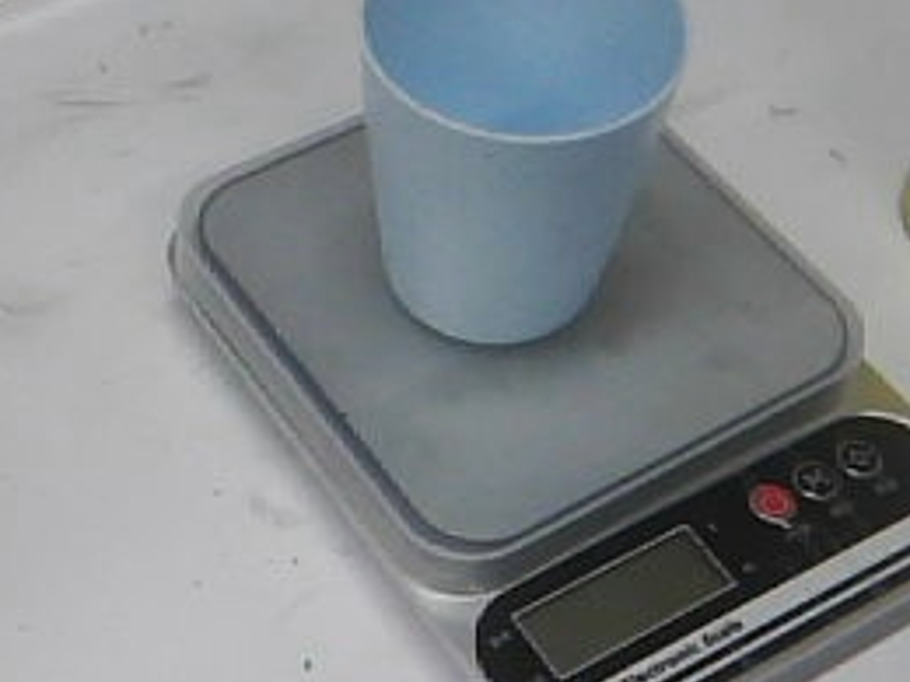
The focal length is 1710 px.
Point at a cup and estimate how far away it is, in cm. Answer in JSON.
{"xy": [519, 33], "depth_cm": 42.2}
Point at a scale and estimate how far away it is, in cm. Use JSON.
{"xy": [652, 512], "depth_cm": 43.5}
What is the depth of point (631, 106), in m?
0.409
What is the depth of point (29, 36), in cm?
56.0
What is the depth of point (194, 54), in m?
0.558
